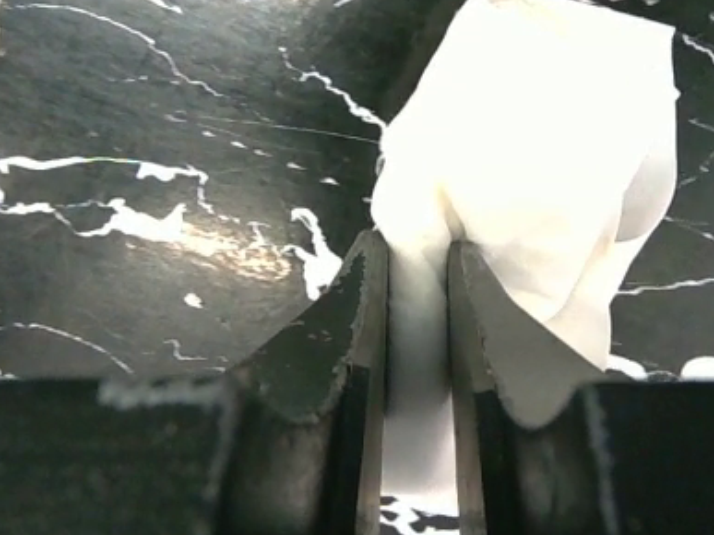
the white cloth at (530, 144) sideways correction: 0.021 metres to the right
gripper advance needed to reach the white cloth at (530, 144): 0.010 metres
